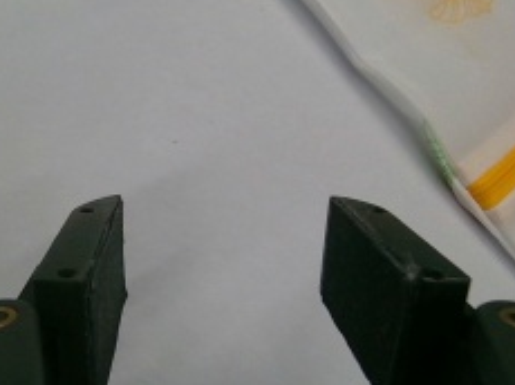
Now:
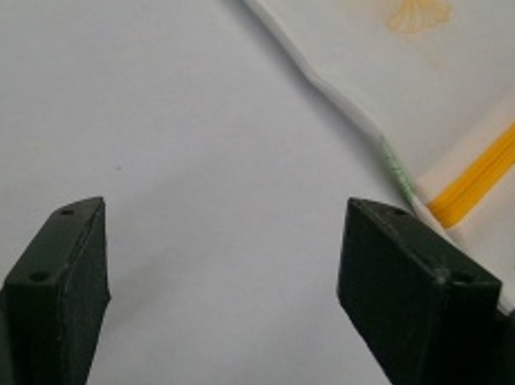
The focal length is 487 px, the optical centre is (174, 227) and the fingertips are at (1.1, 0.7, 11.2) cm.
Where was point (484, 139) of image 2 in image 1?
out of view
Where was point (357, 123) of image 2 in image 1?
[400, 108]
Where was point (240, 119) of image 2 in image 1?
[286, 102]
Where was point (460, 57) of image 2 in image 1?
[501, 47]
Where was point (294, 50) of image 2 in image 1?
[340, 36]
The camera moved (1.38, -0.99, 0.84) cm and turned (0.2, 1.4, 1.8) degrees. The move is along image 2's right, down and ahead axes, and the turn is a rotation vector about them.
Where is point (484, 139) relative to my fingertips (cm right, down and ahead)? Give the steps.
Match in image 1: out of view, so can't triangulate
Depth by eye ≈ 20.2 cm
Right of the camera ≈ 13.0 cm
Down from the camera ≈ -3.7 cm
From the fingertips = (right, down, depth) - fingertips = (13.0, -3.7, 20.2) - (1.1, 0.7, 11.2) = (11.9, -4.4, 9.0) cm
Between the fingers? no
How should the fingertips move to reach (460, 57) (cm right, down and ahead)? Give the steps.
Match in image 1: (501, 47)
Lens distortion: small, but the point shifts too little to triangulate reliably
Depth by eye ≈ 21.7 cm
Right of the camera ≈ 12.9 cm
Down from the camera ≈ -7.7 cm
From the fingertips = (right, down, depth) - fingertips = (12.9, -7.7, 21.7) - (1.1, 0.7, 11.2) = (11.8, -8.4, 10.5) cm
Between the fingers? no
